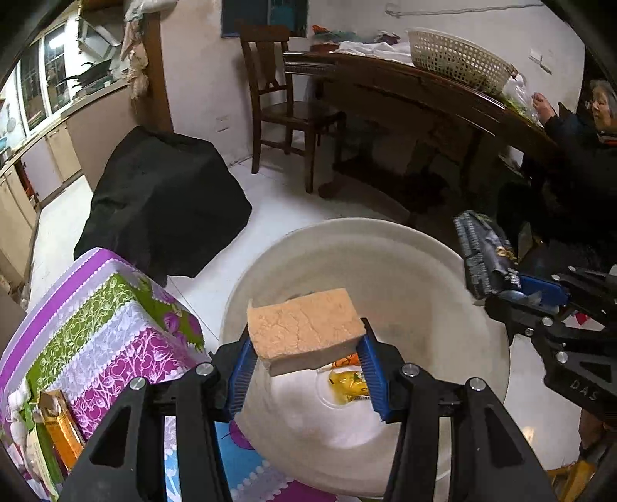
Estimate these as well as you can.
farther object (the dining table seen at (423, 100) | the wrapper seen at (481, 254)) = The dining table
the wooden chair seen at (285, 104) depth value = 1.16 m
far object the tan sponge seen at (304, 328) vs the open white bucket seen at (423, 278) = The open white bucket
